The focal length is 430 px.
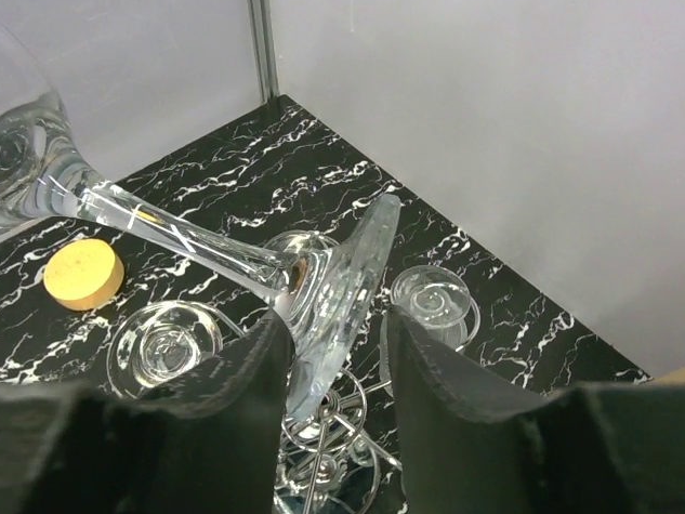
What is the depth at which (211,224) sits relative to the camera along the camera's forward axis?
2.431 feet

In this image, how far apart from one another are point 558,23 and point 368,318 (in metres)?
0.446

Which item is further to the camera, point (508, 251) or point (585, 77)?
point (508, 251)

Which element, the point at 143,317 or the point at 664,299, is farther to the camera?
the point at 664,299

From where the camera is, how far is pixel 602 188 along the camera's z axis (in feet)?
1.689

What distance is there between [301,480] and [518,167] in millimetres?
510

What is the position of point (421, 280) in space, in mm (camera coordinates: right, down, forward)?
(58, 18, 314)

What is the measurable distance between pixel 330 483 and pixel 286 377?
0.479 m

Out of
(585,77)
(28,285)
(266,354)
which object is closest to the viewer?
(266,354)

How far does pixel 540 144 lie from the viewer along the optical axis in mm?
544

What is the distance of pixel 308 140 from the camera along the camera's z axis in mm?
867

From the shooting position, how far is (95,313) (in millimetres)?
642

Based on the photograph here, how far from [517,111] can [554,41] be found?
0.315ft

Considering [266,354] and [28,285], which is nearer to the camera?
[266,354]

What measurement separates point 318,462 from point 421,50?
1.884 ft

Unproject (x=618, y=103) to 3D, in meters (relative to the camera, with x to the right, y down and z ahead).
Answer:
(0.294, -0.164, 0.446)

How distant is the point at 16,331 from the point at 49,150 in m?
0.661

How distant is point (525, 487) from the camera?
0.144ft

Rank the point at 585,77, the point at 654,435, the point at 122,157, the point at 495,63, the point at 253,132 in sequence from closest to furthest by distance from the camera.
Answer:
the point at 654,435
the point at 585,77
the point at 495,63
the point at 122,157
the point at 253,132

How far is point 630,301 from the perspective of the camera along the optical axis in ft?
1.901

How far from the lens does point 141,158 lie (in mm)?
806

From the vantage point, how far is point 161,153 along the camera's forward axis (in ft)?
2.708

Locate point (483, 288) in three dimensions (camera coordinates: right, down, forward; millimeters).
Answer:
(232, 52, 697)
